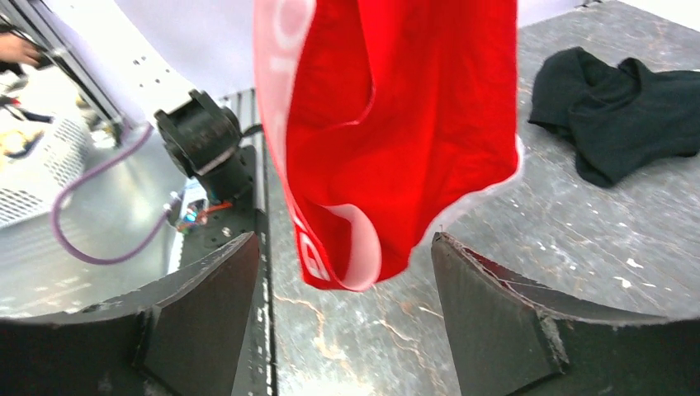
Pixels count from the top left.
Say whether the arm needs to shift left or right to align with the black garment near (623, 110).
Right, I think.

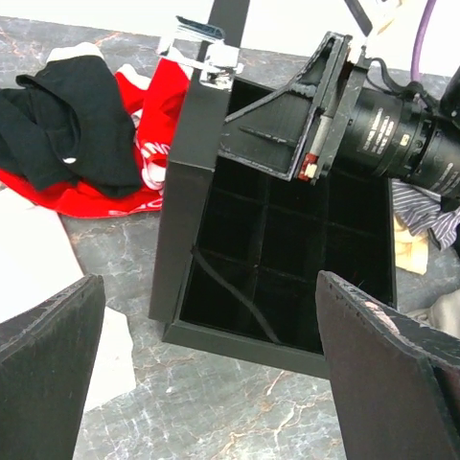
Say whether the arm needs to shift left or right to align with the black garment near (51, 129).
Left, I think.

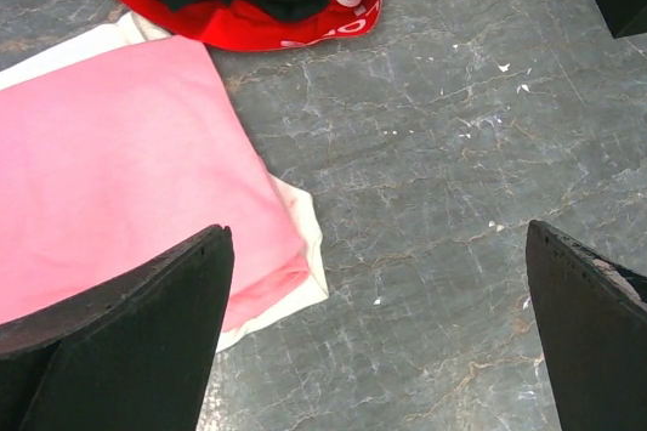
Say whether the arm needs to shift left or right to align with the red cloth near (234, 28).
Left, I think.

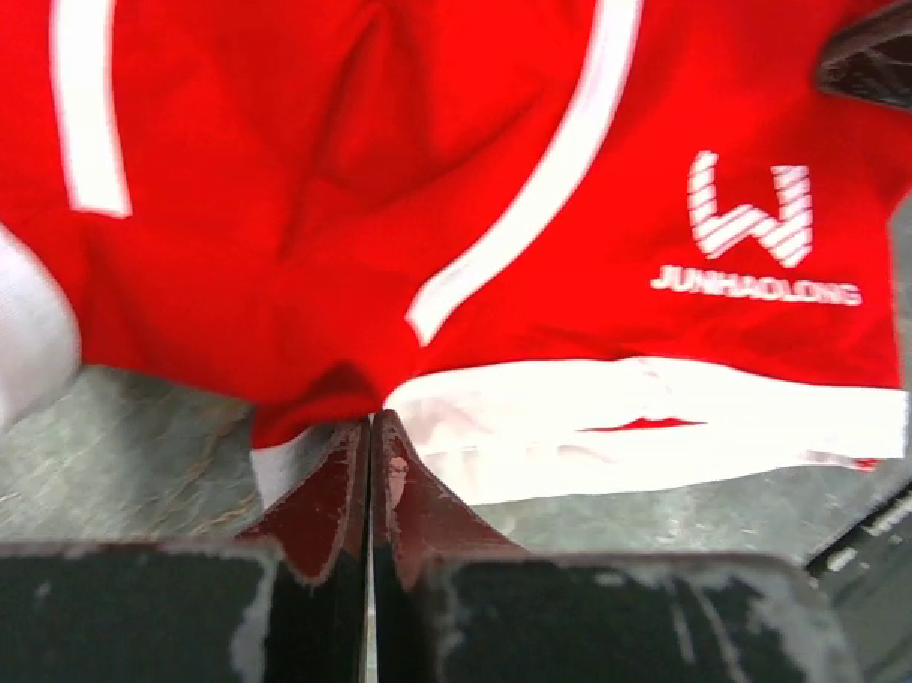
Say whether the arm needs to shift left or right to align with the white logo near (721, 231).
Right, I think.

